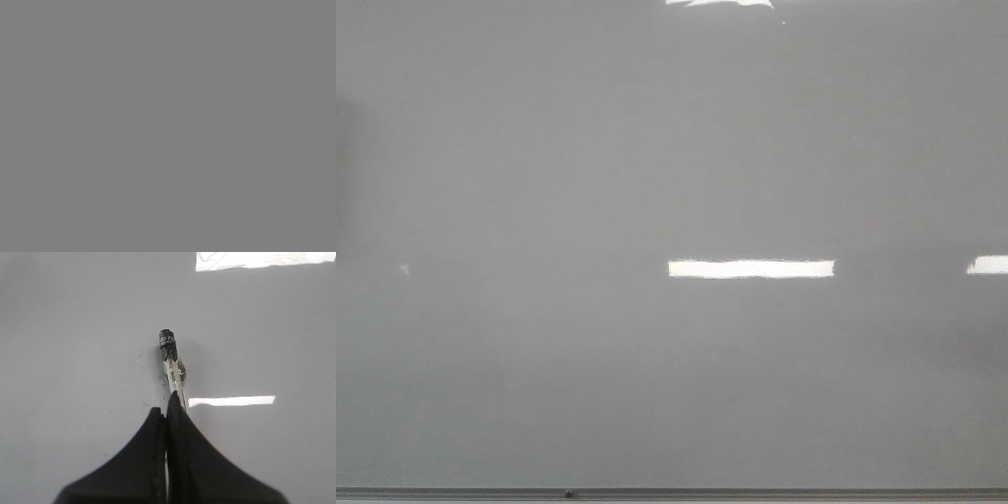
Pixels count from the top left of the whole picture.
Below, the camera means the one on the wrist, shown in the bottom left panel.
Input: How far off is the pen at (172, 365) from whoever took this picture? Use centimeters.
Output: Around 26.9 cm.
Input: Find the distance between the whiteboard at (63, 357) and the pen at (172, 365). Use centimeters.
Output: Straight line: 17.3 cm.
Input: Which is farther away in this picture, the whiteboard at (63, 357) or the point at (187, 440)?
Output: I'd go with the whiteboard at (63, 357).
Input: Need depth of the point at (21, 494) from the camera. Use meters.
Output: 0.321 m, roughly.
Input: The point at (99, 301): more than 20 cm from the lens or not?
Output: Yes.
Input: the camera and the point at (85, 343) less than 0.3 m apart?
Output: No.
